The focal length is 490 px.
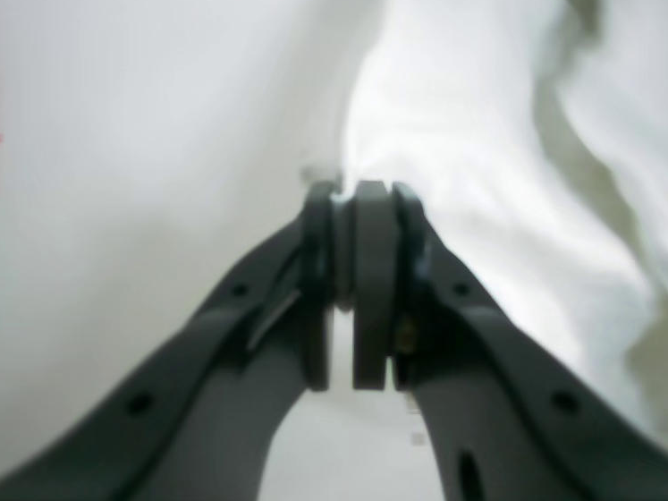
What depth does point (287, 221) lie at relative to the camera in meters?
0.250

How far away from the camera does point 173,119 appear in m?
0.286

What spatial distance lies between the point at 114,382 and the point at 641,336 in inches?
9.52

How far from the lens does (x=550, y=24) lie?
0.770 feet

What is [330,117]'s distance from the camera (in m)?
0.261

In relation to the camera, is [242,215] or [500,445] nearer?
[500,445]

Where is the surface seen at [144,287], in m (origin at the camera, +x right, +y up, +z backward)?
(-0.098, -0.019, -0.258)

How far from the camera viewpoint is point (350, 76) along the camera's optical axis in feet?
0.876

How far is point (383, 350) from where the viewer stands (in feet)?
0.311

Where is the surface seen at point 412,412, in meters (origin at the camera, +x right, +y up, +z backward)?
(0.034, -0.070, -0.210)

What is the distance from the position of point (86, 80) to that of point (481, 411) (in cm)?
32.3

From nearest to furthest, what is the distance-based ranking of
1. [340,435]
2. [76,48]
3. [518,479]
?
1. [518,479]
2. [340,435]
3. [76,48]

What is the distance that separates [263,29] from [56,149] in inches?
5.63

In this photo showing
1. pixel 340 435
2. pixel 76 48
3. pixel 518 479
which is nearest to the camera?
pixel 518 479

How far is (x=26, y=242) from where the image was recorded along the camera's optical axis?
28.4 cm

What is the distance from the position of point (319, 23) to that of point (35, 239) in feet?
0.669

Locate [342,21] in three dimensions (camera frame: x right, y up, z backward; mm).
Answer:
(6, 132, -279)

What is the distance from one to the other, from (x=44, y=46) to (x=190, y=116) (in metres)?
0.130

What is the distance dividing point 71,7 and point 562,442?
15.28 inches

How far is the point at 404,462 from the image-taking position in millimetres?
205

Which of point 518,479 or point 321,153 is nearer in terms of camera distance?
point 518,479

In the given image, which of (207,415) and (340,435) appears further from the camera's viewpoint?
(340,435)

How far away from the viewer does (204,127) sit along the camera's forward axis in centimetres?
27.9
